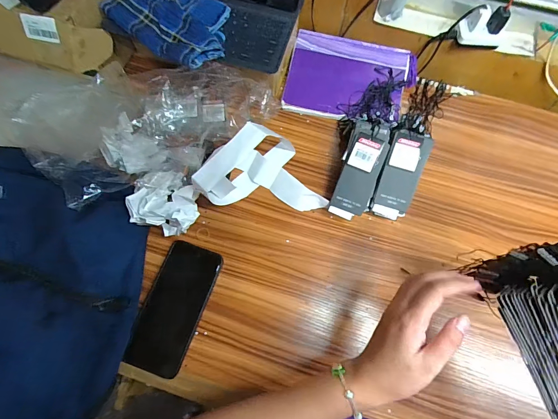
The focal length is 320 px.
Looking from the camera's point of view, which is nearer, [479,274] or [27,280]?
[479,274]

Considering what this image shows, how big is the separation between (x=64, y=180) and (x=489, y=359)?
611mm

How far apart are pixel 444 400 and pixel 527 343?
218 mm

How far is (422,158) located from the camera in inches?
18.41

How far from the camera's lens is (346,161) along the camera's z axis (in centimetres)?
46.5

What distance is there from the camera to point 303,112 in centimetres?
55.7

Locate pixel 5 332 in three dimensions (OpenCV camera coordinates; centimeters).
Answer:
(-39.1, 17.6, 46.3)

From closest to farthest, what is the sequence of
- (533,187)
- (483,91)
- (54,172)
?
1. (54,172)
2. (533,187)
3. (483,91)

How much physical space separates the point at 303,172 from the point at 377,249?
0.548ft

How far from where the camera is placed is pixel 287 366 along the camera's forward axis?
446 millimetres

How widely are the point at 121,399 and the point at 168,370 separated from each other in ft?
0.329

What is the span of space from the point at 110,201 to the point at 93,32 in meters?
0.245

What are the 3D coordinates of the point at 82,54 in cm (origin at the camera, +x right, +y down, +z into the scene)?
(-28.3, -22.3, 46.6)

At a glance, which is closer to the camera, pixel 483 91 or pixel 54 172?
pixel 54 172

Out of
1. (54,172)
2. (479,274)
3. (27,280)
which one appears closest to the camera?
(479,274)

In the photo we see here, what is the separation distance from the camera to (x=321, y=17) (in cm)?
57.0

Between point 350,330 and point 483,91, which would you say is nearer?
point 350,330

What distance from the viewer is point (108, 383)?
401mm

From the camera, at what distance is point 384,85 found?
0.560m

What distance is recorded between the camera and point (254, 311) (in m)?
0.462

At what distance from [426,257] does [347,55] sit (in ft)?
1.212

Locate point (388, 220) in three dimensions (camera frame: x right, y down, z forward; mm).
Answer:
(171, 17, 504)

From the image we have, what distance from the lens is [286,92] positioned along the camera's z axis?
22.30 inches
